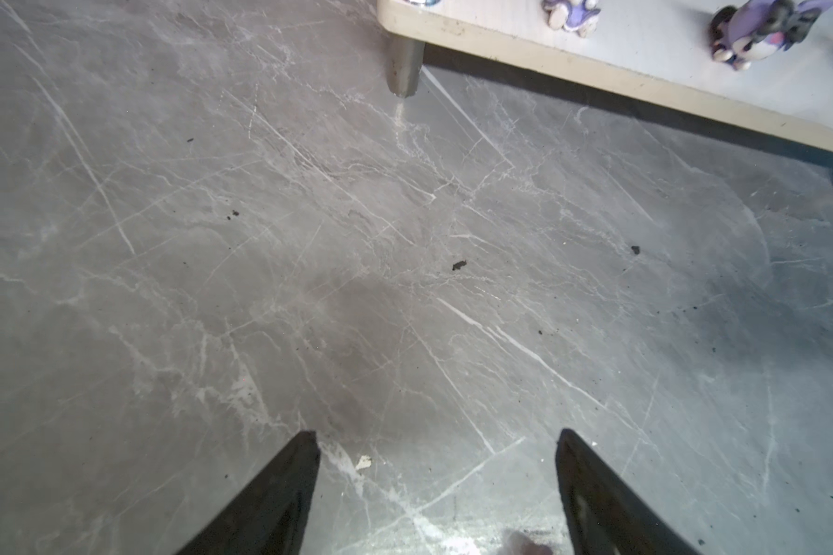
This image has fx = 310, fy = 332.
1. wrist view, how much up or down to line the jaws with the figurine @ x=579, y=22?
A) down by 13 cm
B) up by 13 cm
B) up by 13 cm
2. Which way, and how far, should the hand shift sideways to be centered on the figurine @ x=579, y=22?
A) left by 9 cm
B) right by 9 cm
B) right by 9 cm
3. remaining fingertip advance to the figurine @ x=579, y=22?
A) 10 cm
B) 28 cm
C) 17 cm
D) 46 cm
C) 17 cm
